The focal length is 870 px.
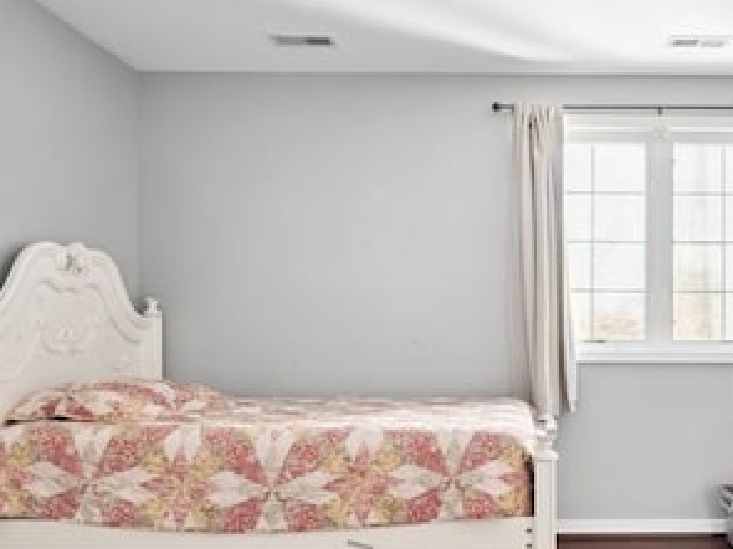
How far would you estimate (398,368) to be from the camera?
14.3 ft

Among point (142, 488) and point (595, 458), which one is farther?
point (595, 458)

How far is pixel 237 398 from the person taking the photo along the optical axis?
4377 mm

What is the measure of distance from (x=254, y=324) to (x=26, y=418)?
143 centimetres

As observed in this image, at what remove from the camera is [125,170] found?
14.8ft

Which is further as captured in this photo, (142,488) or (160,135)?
(160,135)

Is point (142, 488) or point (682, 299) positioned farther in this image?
point (682, 299)

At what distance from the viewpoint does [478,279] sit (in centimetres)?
434

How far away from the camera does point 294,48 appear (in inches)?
163

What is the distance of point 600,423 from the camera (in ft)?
13.8

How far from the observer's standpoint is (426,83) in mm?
4453

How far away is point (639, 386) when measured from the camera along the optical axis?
166 inches

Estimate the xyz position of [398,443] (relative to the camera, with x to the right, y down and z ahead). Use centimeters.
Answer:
(11, 56, 287)

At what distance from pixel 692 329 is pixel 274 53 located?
2.42 meters

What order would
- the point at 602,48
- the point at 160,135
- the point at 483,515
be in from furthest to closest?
the point at 160,135, the point at 602,48, the point at 483,515

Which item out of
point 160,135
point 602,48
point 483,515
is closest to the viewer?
point 483,515

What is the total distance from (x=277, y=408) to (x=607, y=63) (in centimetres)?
222

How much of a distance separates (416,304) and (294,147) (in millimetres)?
986

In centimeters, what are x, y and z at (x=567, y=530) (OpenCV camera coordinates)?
(101, 129, 419)

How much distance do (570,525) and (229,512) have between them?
6.58 feet

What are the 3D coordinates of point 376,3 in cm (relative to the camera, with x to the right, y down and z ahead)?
(6, -105, 355)

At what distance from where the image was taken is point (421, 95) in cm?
445

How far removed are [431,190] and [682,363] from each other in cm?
154
